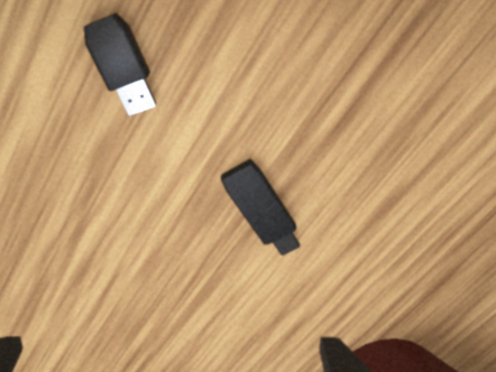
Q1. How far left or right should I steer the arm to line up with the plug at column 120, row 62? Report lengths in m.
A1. left by 0.028 m

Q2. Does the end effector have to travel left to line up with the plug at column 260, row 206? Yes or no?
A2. no

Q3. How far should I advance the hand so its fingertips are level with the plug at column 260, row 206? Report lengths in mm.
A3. 105 mm

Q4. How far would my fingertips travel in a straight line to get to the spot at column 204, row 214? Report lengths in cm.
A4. 11.8 cm

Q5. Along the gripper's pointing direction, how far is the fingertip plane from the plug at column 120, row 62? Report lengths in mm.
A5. 102 mm

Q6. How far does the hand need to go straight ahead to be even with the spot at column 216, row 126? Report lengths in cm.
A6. 11.1 cm

